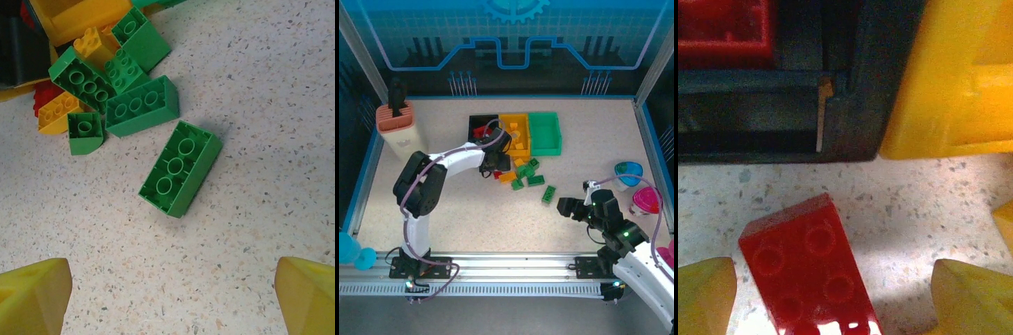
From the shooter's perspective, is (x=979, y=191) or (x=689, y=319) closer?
(x=689, y=319)

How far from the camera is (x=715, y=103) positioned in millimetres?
61

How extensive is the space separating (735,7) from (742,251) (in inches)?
2.55

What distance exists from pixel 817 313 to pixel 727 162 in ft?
0.172

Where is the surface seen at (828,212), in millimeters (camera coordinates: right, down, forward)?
(-5, 13, 88)

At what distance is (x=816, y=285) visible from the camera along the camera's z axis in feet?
0.290

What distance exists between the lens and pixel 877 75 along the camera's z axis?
0.056 metres

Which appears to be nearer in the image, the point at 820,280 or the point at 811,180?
the point at 820,280

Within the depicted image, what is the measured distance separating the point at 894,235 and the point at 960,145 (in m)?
0.051

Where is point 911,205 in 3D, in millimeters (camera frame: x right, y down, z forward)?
(25, 14, 115)

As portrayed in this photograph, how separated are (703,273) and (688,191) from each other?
3.7 centimetres

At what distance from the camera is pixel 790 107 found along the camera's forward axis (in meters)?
0.064

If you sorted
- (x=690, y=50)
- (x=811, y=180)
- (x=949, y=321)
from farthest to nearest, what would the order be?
(x=811, y=180) → (x=949, y=321) → (x=690, y=50)

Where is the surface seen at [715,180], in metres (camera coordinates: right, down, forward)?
(-0.046, 0.005, 0.103)

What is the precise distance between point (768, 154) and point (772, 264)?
3.5cm

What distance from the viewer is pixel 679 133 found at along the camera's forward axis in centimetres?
6.6

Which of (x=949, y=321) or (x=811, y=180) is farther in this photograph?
(x=811, y=180)

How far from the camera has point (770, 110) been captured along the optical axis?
64 millimetres

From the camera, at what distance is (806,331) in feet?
0.291

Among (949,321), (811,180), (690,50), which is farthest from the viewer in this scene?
(811,180)

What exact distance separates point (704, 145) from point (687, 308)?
37 millimetres

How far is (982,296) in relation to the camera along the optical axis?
6.8 cm

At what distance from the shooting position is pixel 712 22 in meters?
0.067
